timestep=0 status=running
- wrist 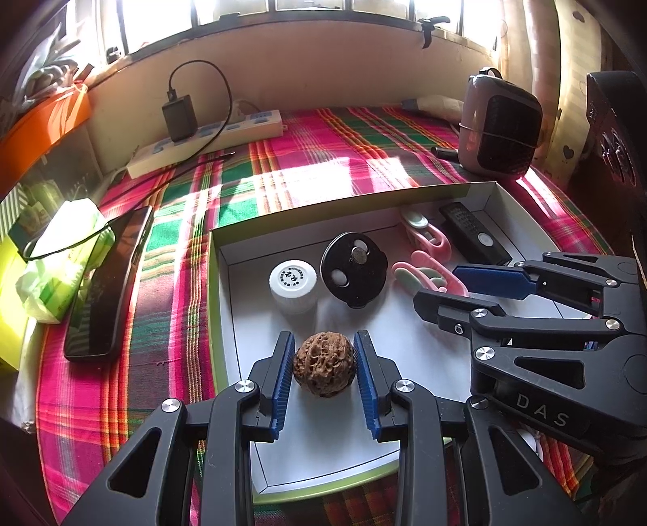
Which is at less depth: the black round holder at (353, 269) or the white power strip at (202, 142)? The black round holder.
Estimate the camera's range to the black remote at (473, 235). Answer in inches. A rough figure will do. Roughly 6 inches.
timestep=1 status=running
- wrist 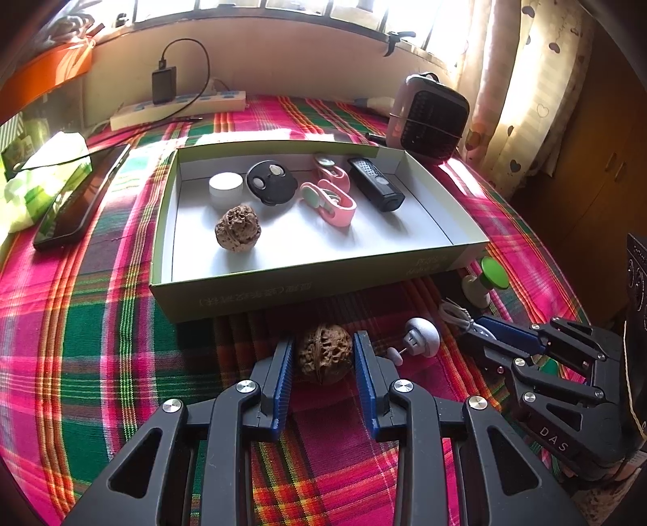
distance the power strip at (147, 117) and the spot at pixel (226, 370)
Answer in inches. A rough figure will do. Roughly 17 inches.
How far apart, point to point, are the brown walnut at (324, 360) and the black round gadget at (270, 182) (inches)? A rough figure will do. Roughly 6 inches.
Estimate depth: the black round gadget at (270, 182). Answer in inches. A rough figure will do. Roughly 7 inches.
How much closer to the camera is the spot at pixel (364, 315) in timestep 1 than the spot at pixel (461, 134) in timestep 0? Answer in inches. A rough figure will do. 3 inches.
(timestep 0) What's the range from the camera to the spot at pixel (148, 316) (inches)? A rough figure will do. Roughly 6 inches.
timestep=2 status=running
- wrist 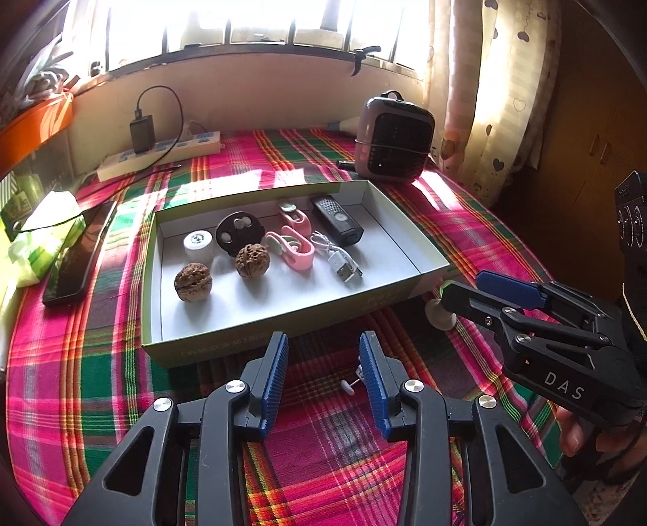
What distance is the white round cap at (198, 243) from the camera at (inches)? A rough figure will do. Roughly 8 inches.
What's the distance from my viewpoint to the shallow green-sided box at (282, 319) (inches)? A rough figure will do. Roughly 6 inches.
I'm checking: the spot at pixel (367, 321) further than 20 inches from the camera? No.
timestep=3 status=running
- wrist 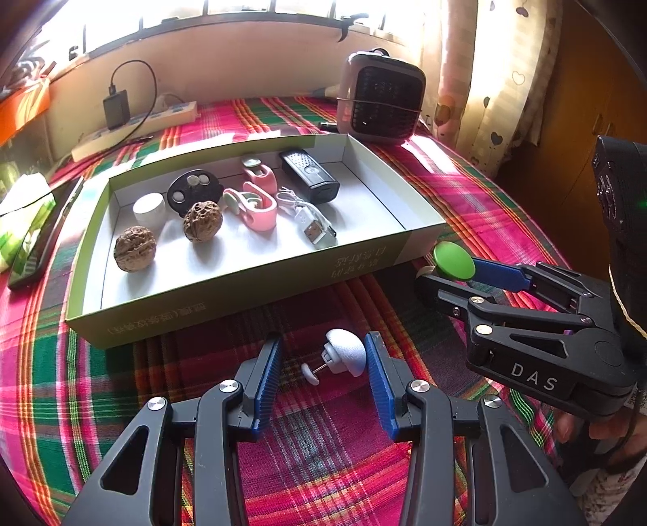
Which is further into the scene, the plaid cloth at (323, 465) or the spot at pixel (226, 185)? The spot at pixel (226, 185).
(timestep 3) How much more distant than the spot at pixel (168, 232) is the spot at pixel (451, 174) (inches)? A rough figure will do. Roughly 6 inches.
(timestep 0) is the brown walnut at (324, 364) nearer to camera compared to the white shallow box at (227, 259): Yes.
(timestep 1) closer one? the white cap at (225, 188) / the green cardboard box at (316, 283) The green cardboard box.
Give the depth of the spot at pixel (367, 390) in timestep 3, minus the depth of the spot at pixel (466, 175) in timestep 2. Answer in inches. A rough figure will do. -26 inches.
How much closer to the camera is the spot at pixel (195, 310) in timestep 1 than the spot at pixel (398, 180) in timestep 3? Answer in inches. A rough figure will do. 3 inches.
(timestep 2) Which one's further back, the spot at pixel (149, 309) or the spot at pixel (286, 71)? The spot at pixel (286, 71).
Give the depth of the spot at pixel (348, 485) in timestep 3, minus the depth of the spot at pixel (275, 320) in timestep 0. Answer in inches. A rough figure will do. -2 inches.
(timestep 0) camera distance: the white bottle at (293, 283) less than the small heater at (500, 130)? Yes.
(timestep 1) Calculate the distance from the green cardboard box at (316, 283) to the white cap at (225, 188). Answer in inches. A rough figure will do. Roughly 4 inches.
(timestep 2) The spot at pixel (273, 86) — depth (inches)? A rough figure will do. Roughly 17 inches.
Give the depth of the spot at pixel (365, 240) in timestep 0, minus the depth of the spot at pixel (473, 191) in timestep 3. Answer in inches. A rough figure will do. -5 inches.
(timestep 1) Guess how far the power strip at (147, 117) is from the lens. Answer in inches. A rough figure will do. Roughly 11 inches.
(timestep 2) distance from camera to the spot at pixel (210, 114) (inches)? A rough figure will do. Roughly 17 inches.
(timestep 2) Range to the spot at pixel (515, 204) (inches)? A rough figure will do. Roughly 31 inches.
